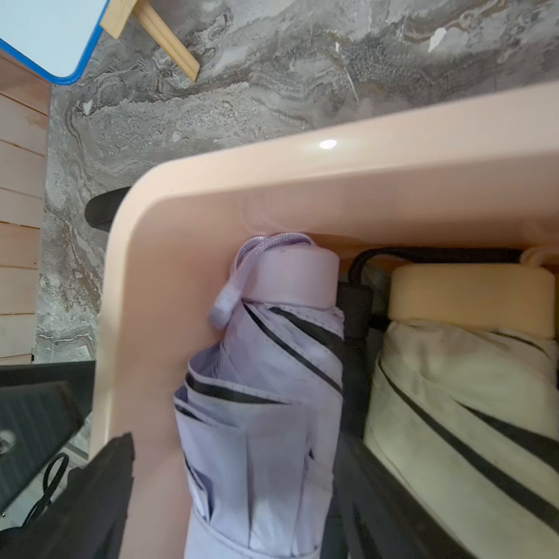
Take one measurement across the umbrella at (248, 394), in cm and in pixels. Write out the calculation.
Physical size ≈ 7.0 cm
Opposite edges: (174, 394), (341, 396)
Apparent size = sqrt((341 - 174)^2 + (396 - 394)^2) = 167 px
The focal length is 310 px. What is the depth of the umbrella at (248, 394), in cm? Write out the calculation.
Depth = focal length * physical size / apparent size = 310 * 7.0 / 167 = 13.0 cm
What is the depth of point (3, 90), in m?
0.494
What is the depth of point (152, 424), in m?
0.132
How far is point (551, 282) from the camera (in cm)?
10.8
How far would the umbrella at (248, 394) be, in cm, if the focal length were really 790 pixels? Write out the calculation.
Depth = focal length * physical size / apparent size = 790 * 7.0 / 167 = 33.1 cm
